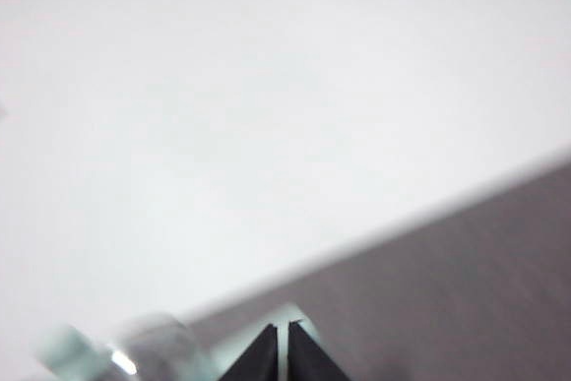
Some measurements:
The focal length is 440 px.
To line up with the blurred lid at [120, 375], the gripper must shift left.
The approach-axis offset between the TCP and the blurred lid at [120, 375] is 17 cm.
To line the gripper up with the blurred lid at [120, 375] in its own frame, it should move 12 cm to the left and 15 cm down.
